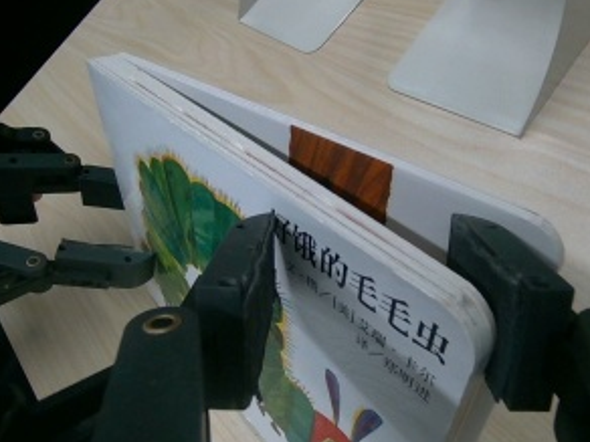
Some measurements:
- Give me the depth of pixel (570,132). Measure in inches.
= 7.5
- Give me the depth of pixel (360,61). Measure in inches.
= 10.4
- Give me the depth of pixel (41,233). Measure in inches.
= 13.3
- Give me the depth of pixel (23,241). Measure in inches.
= 13.5
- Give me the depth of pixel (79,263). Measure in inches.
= 7.7
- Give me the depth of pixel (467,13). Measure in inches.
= 9.5
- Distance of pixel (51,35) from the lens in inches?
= 20.6
